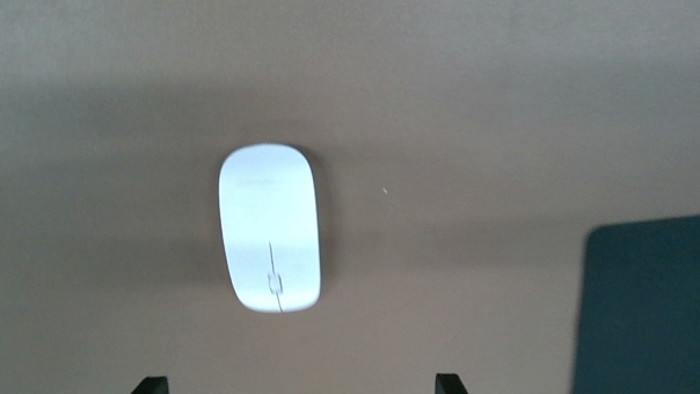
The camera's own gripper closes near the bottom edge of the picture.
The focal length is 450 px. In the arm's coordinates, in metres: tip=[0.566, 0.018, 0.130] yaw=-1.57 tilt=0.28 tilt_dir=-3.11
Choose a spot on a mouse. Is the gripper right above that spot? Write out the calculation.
Mouse: pixel (272, 227)
Where the gripper would land: (313, 244)
Error right in the picture ≈ -0.024 m
Error up in the picture ≈ 0.012 m
Picture right, in the arm's axes = (cos(yaw), sin(yaw)) = (cos(-1.57), sin(-1.57)) = (0.001, -1.000)
Picture up, in the arm's axes = (-sin(yaw), cos(yaw)) = (1.000, 0.001)
Move = error right · picture right + error up · picture up = -0.024 · (0.001, -1.000) + 0.012 · (1.000, 0.001) = (0.012, 0.024) m
Goal = tip + move = (0.566, 0.018) + (0.012, 0.024) = (0.578, 0.042) m
Distance to move = √(0.012² + 0.024²) = 0.027 m
Lined up (within 0.02 m)? 0.027 ≥ 0.02, so no
